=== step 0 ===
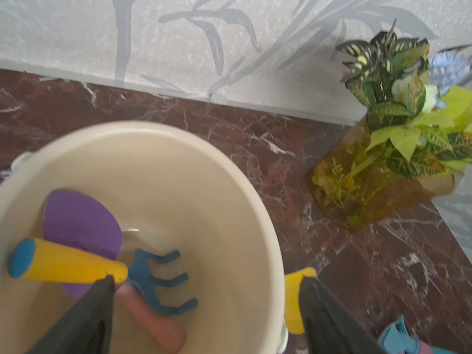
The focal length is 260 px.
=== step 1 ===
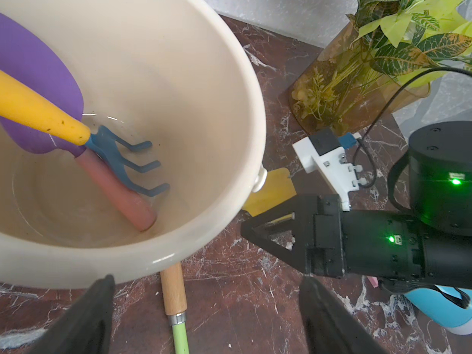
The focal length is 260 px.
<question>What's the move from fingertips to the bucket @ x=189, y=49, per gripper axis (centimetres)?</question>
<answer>It's 1.4 centimeters left, 5.6 centimeters up and 18.3 centimeters forward.</answer>
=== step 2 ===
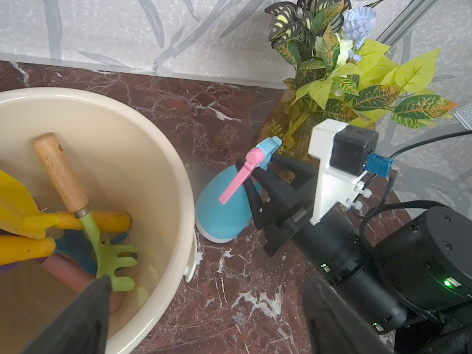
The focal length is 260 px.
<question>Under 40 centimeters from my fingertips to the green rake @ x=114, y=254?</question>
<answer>yes</answer>
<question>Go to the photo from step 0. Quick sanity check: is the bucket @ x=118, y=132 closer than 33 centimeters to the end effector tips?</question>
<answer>yes</answer>
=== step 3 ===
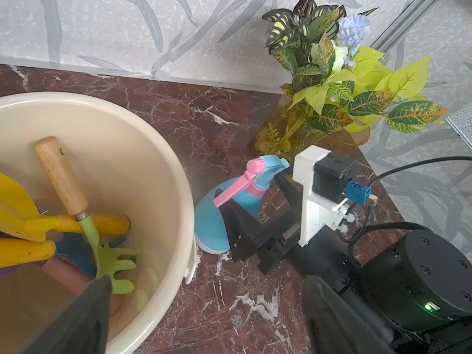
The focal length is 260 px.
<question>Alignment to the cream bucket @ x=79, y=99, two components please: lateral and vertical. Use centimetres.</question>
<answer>I'd say 12.3 centimeters left and 1.3 centimeters up.</answer>
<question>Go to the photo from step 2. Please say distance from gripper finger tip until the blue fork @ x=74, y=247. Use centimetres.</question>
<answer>It measures 24.2 centimeters.</answer>
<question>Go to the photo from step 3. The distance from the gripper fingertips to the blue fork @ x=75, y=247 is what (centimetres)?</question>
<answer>24.9 centimeters from the fingertips.</answer>
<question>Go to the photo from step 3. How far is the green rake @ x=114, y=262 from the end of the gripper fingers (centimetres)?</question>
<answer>I'd put it at 25.9 centimeters.</answer>
